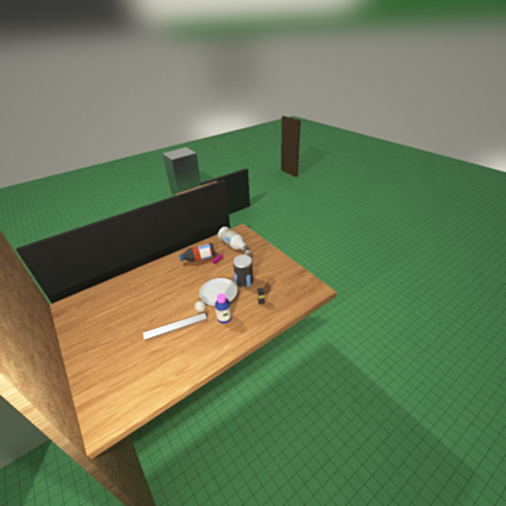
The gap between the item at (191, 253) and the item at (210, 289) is 14 cm.
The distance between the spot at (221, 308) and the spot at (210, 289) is 19 cm.
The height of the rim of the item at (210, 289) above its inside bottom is 1 cm.
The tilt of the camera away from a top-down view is 52°.
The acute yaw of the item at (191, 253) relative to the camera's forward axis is 71°.
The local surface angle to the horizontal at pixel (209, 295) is 1°.
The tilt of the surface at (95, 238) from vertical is 0°.
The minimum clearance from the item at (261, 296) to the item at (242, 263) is 8 cm.
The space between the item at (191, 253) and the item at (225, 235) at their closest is 6 cm.
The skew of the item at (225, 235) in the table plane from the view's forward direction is 40°.
